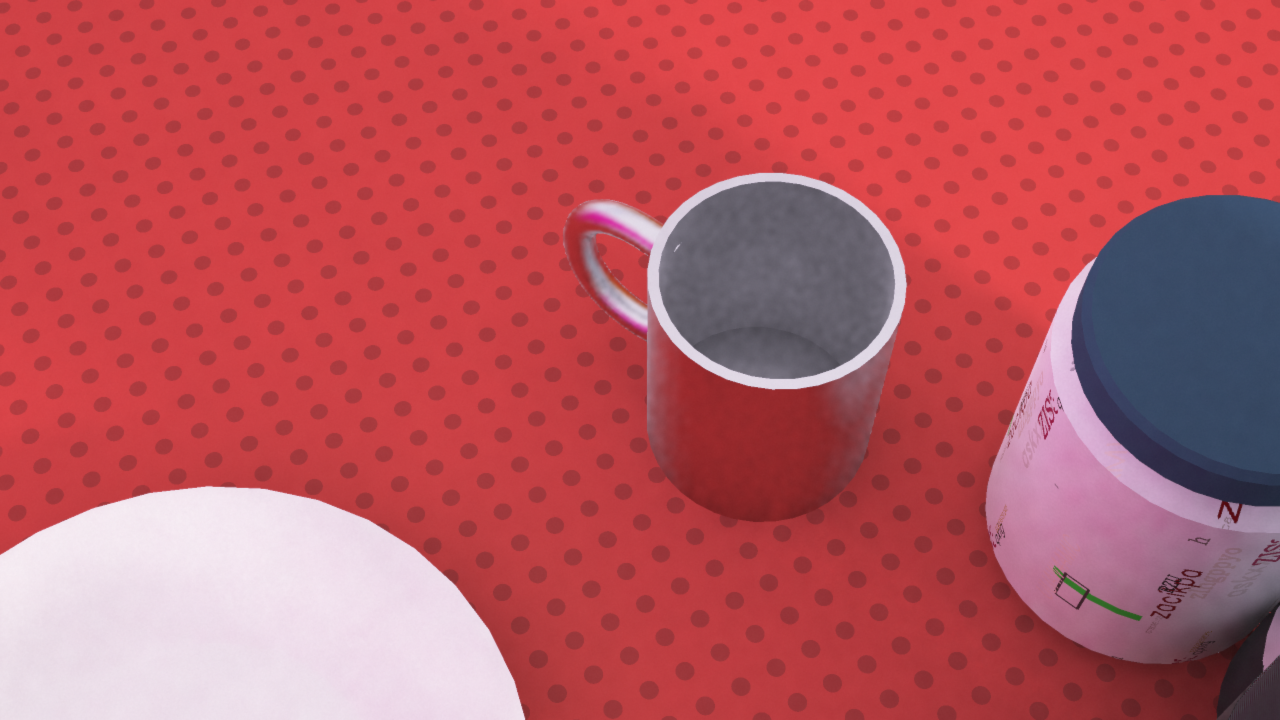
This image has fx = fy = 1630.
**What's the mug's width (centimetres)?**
7.8 cm

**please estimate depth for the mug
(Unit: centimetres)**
51.6 cm

